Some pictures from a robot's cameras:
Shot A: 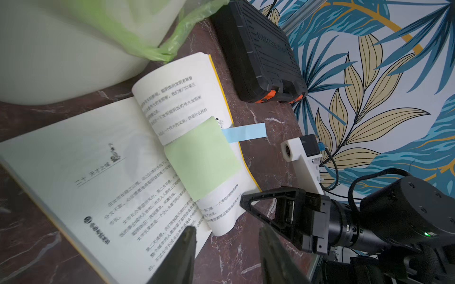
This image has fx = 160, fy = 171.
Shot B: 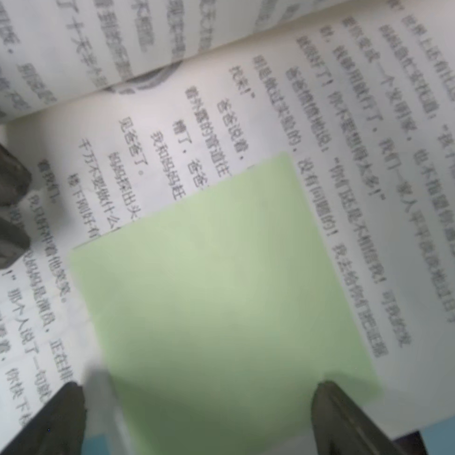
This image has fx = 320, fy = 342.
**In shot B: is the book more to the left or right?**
right

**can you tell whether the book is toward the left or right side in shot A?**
left

